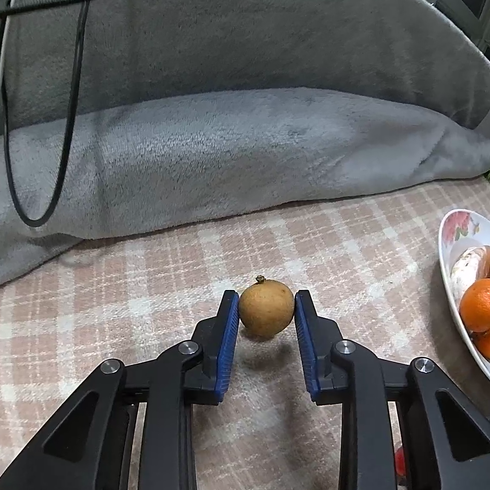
**Not the length, the width: how wide is the small brown round fruit at column 266, row 308 (centimeters)?**
2.5 cm

**I need to know which of the grey blanket at column 208, row 152 and the flowered plate at column 453, row 224 is farther from the camera.**
the flowered plate

**How far do you reckon the pink checked cloth at column 144, row 288 is from the small brown round fruit at column 266, row 308 (centimeters)?**
7.3 cm

